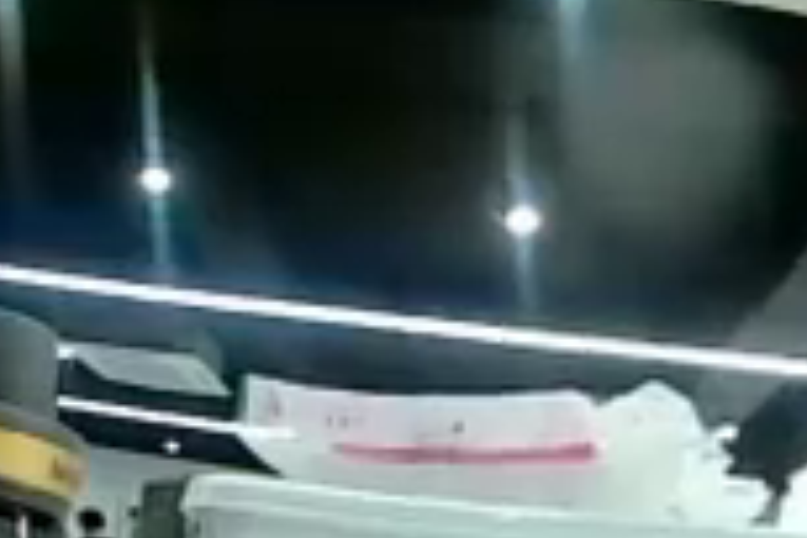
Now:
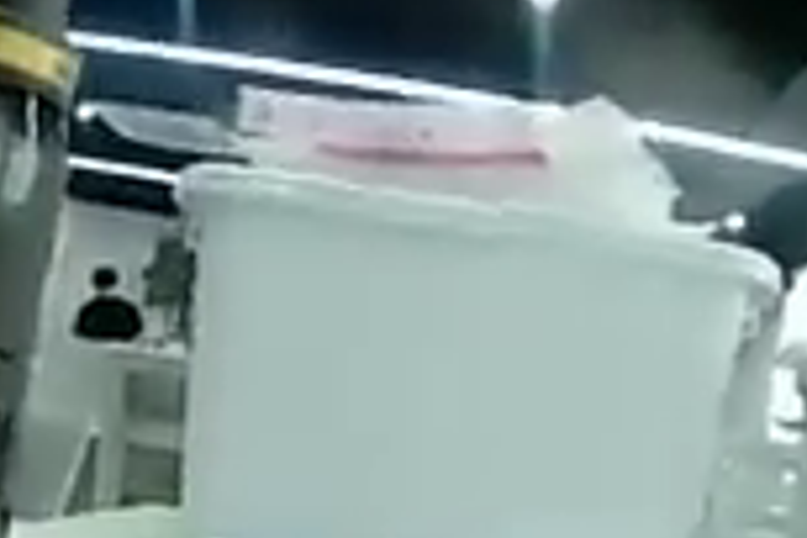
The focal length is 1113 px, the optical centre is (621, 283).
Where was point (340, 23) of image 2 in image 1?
[325, 260]
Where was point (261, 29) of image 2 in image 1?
[243, 267]
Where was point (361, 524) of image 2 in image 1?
out of view
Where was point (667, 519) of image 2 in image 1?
out of view
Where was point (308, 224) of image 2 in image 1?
out of view
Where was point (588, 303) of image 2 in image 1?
out of view
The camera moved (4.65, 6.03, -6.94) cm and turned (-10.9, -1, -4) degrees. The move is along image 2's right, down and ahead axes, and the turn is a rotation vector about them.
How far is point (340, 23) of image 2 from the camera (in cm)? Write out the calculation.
In image 1: (325, 260)
Lens distortion: too large to triangulate
Estimated depth: about 507.4 cm
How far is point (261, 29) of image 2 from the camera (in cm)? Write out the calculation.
In image 1: (243, 267)
Lens distortion: too large to triangulate
Estimated depth: about 520.4 cm
